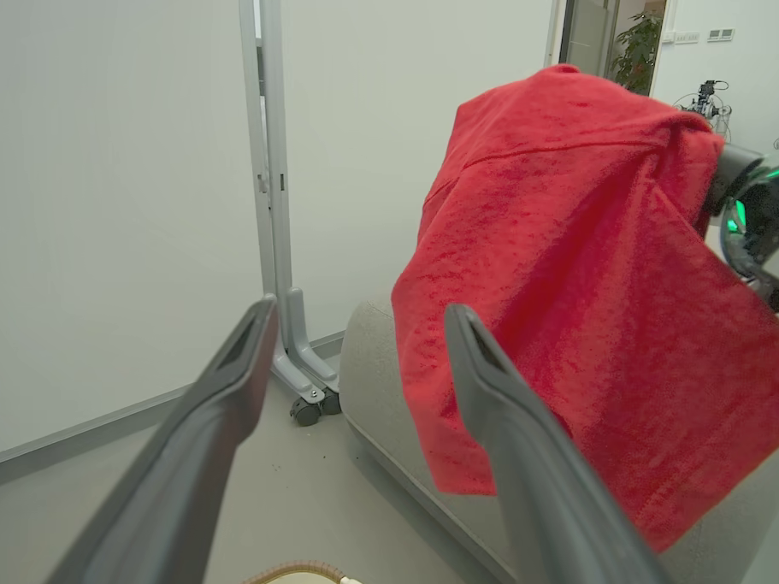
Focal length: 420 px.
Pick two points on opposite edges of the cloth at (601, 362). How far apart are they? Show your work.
True size ≈ 22.2 cm
Opposite edges: (482, 95), (679, 536)
Apparent size = √((679 − 482)² + (536 − 95)²) = 483 px
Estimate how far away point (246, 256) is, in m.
0.885
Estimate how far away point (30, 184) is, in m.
0.619
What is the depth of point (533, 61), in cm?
126.3
